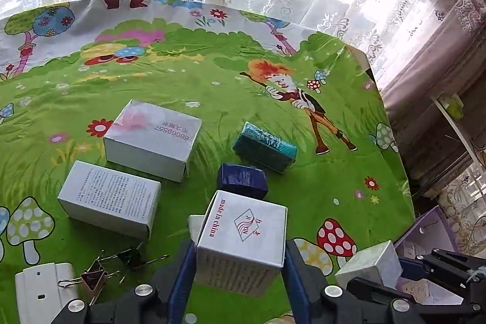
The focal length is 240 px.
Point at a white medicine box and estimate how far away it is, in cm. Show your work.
Location: (240, 247)
Edges: (199, 234), (284, 254)
Apparent span = sqrt((284 - 199)^2 + (254 - 234)^2) = 87 px
Actual span ≈ 4.0 cm
Depth = focal length * actual span / apparent span = 240 * 4.0 / 87 = 11.0 cm
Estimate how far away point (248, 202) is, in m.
0.122
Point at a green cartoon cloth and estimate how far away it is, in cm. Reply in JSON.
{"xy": [193, 67], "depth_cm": 36.8}
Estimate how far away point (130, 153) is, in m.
0.211
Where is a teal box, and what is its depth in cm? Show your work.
Location: (255, 145)
Edges: (238, 136), (292, 163)
Apparent span = sqrt((292 - 238)^2 + (163 - 136)^2) = 60 px
Actual span ≈ 6.9 cm
Depth = focal length * actual span / apparent span = 240 * 6.9 / 60 = 27.6 cm
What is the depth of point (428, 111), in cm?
103.3
